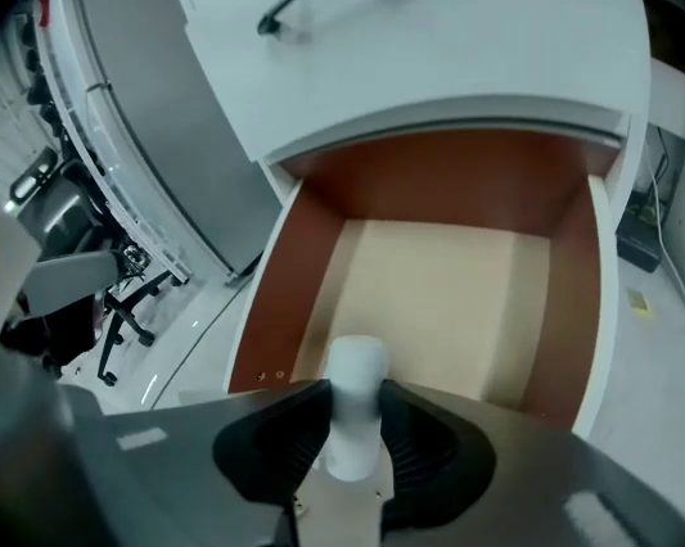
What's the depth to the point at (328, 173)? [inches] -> around 7.9 inches
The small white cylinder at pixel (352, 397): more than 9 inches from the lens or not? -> no
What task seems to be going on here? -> Placing an object in a drawer
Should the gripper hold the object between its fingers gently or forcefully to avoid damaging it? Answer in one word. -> Gently
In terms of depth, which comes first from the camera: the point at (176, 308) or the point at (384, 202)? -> the point at (384, 202)
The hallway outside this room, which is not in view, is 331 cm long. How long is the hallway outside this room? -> 331 cm
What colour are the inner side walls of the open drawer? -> The inner side walls of the drawer are reddish-brown.
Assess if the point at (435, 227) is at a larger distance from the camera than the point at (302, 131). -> yes
